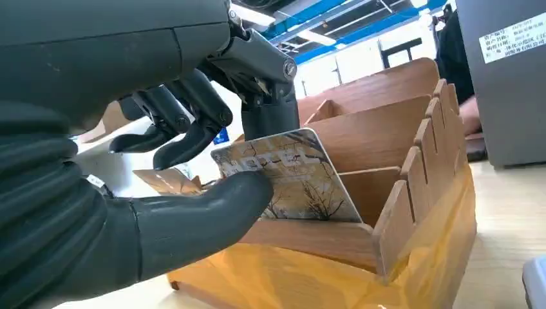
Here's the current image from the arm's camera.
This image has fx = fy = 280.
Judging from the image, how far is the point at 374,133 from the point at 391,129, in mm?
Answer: They're about 13 mm apart.
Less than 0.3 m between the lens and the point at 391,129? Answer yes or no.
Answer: Yes.
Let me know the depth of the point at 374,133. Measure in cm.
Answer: It's roughly 21.3 cm from the lens.
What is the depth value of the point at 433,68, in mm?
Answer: Approximately 212 mm.
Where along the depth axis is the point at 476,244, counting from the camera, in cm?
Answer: Depth: 19.9 cm.
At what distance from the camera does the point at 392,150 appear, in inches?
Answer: 8.3 in.
